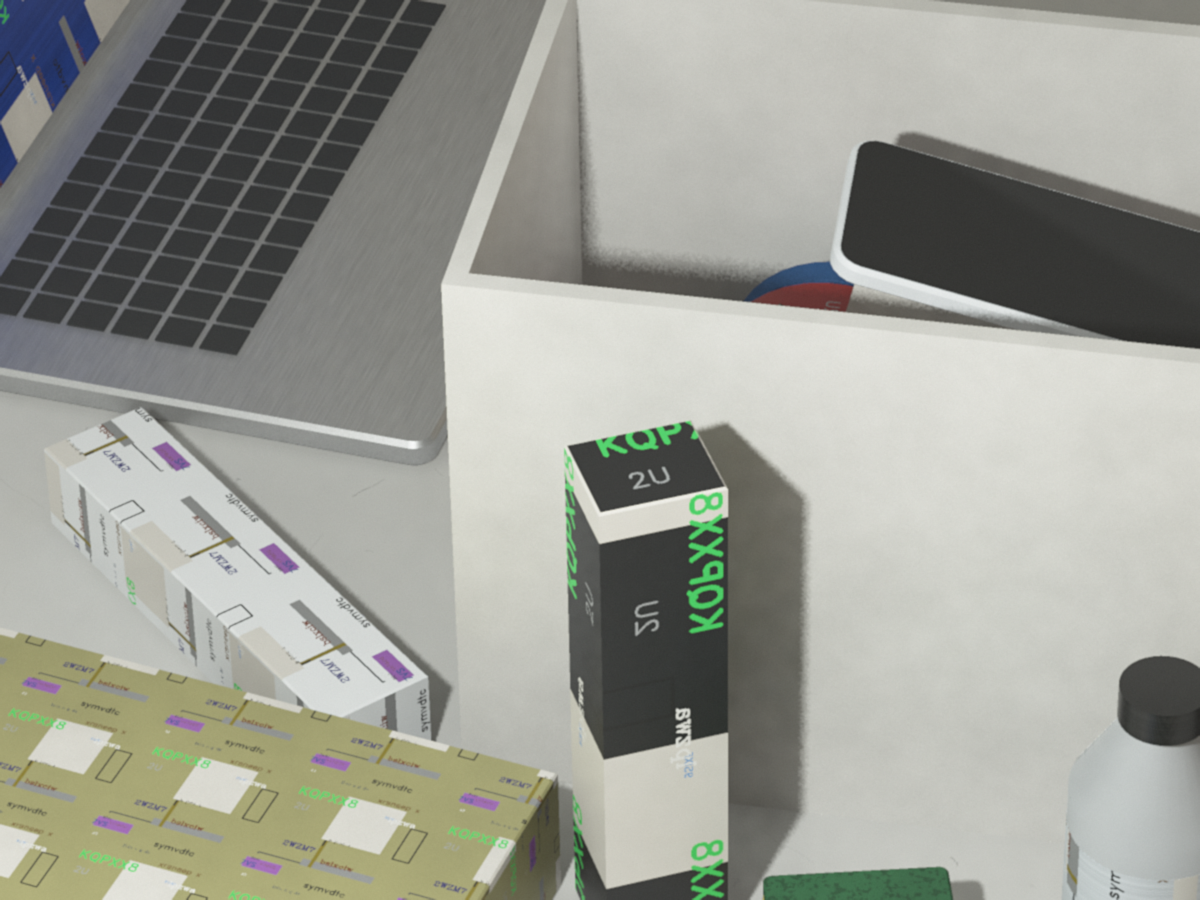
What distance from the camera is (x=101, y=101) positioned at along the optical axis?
215.7 cm

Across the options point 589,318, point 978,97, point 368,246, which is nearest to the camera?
point 589,318

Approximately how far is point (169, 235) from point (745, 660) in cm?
41.3

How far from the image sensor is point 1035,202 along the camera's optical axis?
1805 millimetres

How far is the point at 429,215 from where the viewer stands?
2.088 m

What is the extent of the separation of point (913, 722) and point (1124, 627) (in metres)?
0.090

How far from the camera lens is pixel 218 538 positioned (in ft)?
6.175

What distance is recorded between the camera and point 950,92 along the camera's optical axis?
184.5 cm

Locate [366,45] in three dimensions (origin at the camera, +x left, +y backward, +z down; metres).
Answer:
(0.101, -2.186, -0.175)

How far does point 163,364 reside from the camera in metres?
2.010

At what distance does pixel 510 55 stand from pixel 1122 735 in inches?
24.66

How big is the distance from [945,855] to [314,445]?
1.095ft

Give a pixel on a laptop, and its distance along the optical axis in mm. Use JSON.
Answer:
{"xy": [246, 207], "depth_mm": 2092}

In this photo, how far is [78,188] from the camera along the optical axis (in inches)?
82.88

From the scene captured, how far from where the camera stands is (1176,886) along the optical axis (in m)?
1.660

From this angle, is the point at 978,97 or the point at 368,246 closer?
the point at 978,97

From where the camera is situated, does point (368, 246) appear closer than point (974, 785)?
No

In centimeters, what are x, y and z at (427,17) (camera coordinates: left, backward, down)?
(7.5, -220.2, -18.9)
